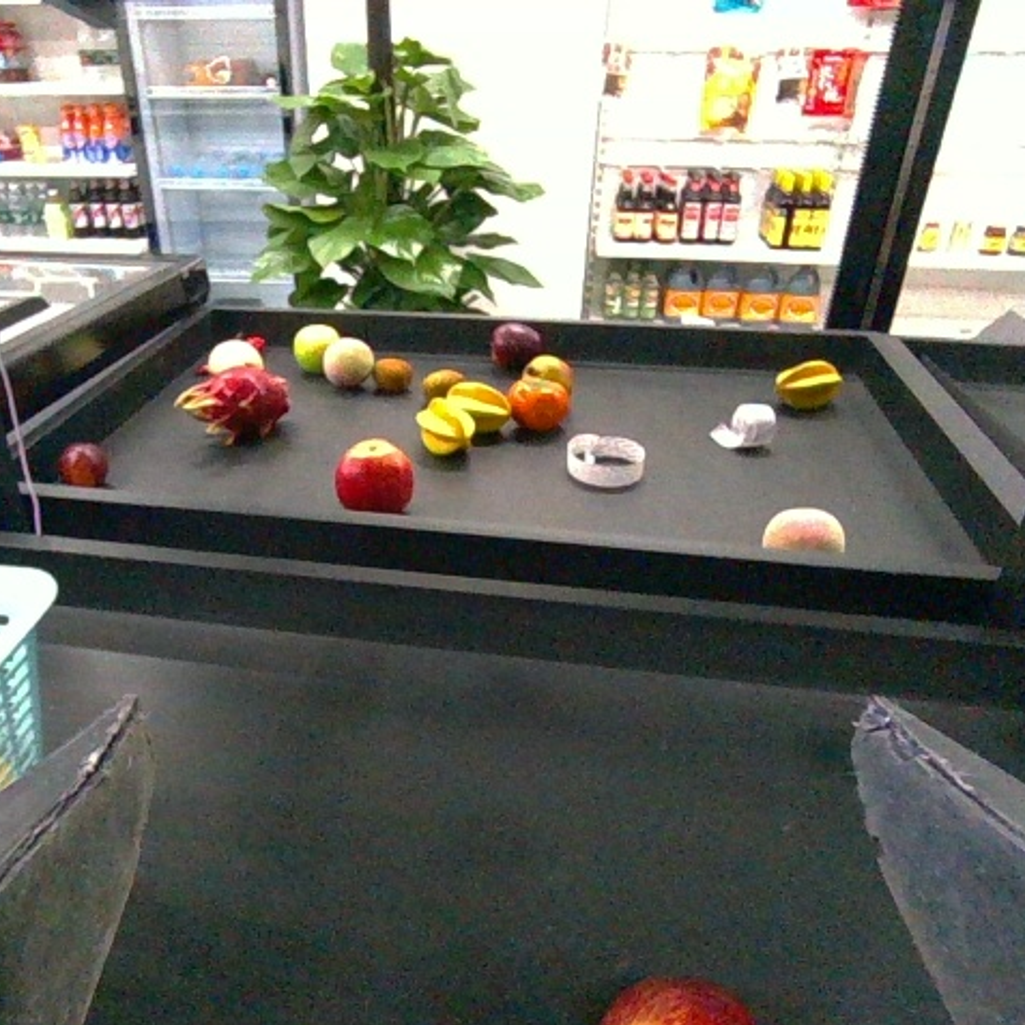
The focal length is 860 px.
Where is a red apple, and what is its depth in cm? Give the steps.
Position in the image: (377, 471)
Edges: (336, 475), (413, 475)
Size in pixels = 413 - 336 = 77 px
Actual size ~ 9.0 cm
Depth = focal length * actual size / size in pixels = 860 * 9.0 / 77 = 100.5 cm
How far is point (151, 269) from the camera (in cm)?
152.4
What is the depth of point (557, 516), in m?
1.012
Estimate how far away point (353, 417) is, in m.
1.267
